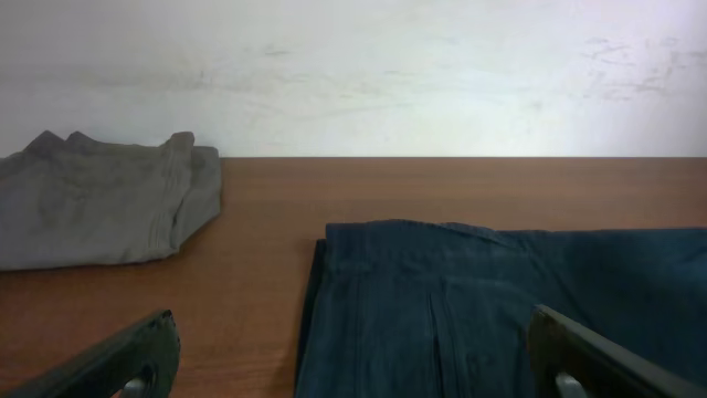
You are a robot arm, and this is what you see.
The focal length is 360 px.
After a 40 cm push forward along its pointing axis, is the end effector still shy of the grey cloth located at (106, 203)? Write 1 for yes and 0 for no.
0
Camera view: the grey cloth located at (106, 203) left or right of the gripper?
left
How far am I from the navy cloth located at (425, 291), measured at the fingertips, in cm? Round it.
27 cm
